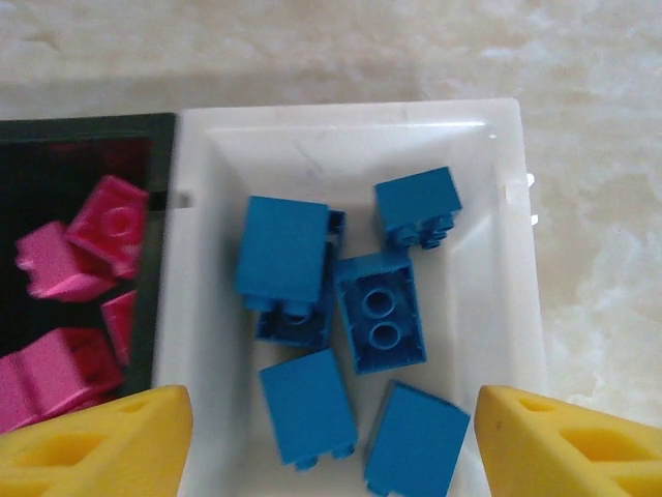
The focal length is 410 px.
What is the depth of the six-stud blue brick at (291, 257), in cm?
15.5
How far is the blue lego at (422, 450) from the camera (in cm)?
15.8
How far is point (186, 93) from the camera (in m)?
0.241
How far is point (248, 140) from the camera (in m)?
0.148
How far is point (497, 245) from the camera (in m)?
0.134
